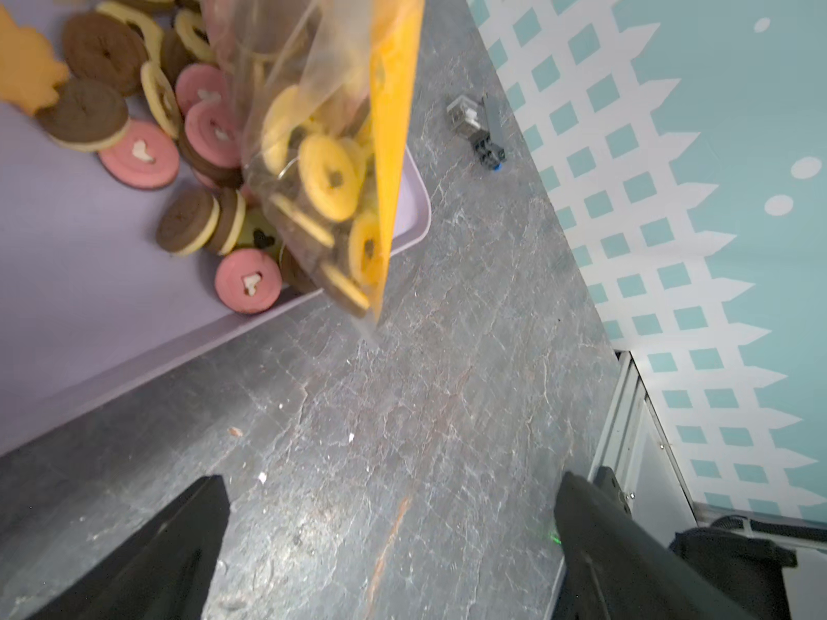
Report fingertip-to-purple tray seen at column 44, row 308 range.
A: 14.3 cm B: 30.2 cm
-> A
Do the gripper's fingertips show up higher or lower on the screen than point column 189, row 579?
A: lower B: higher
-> B
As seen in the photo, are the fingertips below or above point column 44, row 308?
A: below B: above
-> A
